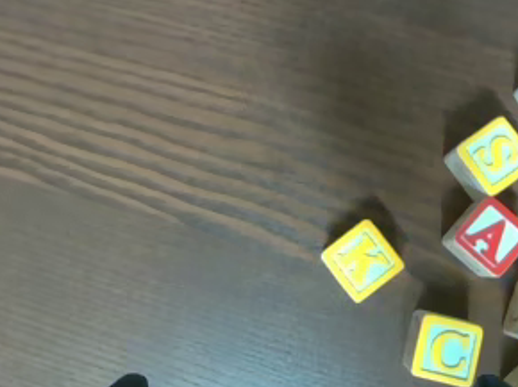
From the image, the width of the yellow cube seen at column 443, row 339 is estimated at 3.3 cm.
